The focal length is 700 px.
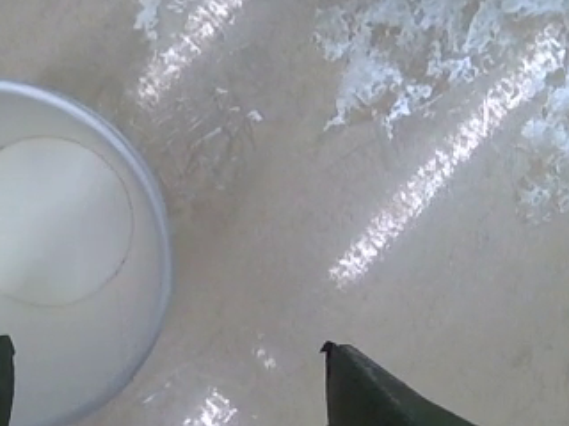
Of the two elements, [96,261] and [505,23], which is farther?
[505,23]

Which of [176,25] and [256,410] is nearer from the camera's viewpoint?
[176,25]

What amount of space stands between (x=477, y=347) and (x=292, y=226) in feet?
0.304

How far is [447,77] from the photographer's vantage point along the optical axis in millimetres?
279

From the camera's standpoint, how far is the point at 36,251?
243 mm

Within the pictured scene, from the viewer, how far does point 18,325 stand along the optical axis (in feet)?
0.741

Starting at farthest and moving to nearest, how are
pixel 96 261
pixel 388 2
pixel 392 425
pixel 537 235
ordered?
pixel 537 235
pixel 388 2
pixel 96 261
pixel 392 425

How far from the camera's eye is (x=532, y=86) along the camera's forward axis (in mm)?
285

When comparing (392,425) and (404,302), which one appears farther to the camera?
(404,302)

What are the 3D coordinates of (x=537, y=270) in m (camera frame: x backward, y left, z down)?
(-0.294, -0.102, 0.024)

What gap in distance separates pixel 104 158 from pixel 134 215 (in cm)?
2.3

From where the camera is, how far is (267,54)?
0.874 ft

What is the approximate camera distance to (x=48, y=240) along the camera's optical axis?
0.243m

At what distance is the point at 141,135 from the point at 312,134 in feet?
0.216

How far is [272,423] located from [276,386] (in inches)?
0.63

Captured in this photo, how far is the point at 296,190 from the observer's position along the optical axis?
0.274 m

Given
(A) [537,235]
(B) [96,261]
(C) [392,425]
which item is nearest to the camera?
(C) [392,425]

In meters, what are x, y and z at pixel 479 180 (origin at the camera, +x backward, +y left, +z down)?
(-0.285, -0.076, -0.013)

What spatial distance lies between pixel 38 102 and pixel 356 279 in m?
0.159

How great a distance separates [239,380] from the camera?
279 mm

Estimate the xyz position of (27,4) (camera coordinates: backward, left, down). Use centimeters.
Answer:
(-25.0, 9.5, -7.8)

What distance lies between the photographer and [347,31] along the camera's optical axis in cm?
27.0

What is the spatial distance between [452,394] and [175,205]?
0.139 metres
